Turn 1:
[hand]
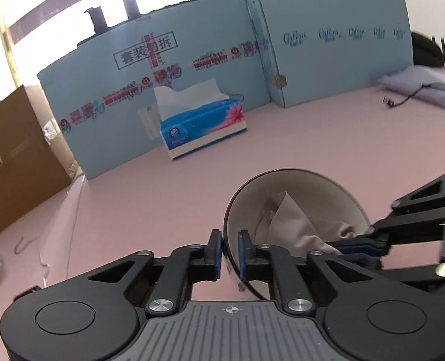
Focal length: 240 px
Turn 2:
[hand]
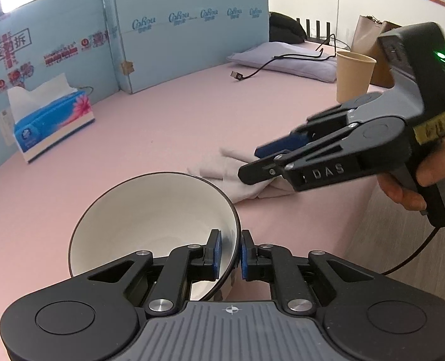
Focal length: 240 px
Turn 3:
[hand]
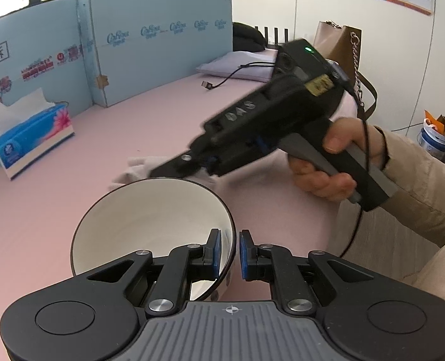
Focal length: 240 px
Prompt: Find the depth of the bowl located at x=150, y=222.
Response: about 0.168 m

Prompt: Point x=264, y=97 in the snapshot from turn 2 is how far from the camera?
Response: about 0.392 m

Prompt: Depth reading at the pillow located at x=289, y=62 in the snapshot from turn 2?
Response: about 0.488 m

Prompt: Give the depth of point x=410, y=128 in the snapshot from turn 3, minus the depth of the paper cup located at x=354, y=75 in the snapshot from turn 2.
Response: 1.249 m

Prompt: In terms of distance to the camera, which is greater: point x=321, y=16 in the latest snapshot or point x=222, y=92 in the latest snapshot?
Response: point x=321, y=16 in the latest snapshot

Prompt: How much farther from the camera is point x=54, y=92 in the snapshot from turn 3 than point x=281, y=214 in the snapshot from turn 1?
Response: 0.207 m

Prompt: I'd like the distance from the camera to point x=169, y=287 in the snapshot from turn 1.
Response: about 0.070 m

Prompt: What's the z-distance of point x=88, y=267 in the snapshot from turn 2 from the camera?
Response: about 0.122 m

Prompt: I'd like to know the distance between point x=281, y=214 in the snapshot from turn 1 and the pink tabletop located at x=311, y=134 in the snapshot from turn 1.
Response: about 0.240 m

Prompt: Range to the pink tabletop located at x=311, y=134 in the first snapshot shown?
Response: about 0.363 m

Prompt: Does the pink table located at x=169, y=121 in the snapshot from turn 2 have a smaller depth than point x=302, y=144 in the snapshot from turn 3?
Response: nope

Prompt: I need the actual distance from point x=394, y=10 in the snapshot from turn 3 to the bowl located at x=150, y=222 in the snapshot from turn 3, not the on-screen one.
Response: about 2.163 m

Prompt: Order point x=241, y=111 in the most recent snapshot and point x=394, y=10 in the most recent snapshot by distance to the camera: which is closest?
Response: point x=241, y=111 in the most recent snapshot

